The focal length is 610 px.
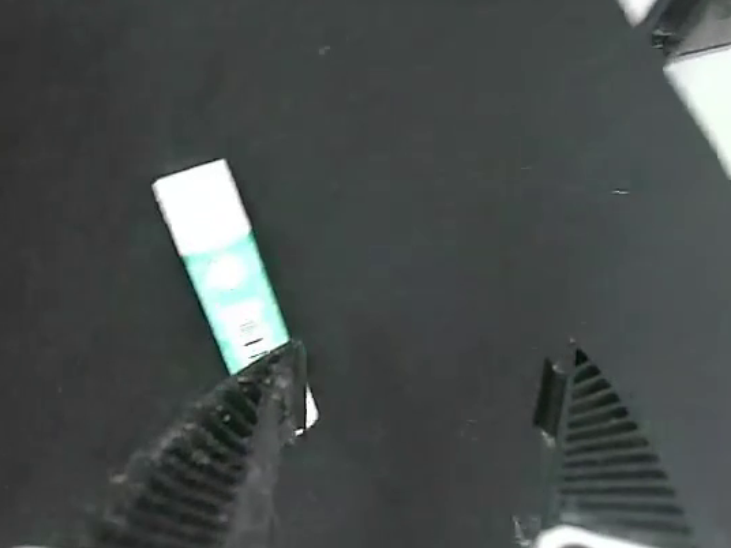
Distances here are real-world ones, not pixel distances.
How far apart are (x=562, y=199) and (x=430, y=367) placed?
0.081 meters

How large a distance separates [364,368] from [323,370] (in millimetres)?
14

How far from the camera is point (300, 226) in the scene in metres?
0.192

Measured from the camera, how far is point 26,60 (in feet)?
0.541

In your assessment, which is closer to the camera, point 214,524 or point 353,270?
point 214,524

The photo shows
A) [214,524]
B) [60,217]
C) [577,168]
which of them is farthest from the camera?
[577,168]

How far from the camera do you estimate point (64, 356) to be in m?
0.169

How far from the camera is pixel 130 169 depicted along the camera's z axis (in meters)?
0.174

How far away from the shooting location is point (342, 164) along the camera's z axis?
19.6 centimetres

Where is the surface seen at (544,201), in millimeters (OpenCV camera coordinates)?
(66, -27, 226)

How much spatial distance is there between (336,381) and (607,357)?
0.370ft

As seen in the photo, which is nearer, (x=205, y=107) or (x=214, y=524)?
(x=214, y=524)

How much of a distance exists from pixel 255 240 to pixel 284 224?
0.010 m

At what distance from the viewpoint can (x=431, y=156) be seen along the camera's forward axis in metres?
0.208

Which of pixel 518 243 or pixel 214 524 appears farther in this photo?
pixel 518 243

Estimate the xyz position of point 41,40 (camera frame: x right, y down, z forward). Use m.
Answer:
(-0.085, -0.062, 0.166)

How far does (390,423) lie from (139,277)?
0.093 metres

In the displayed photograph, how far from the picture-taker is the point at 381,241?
20.2 cm

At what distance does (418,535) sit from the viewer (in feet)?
0.696

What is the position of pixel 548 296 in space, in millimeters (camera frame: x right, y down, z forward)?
(69, 8, 228)

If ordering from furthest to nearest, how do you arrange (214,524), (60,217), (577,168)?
(577,168)
(60,217)
(214,524)

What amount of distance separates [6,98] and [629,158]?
0.211 meters

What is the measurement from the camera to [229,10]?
0.184 m
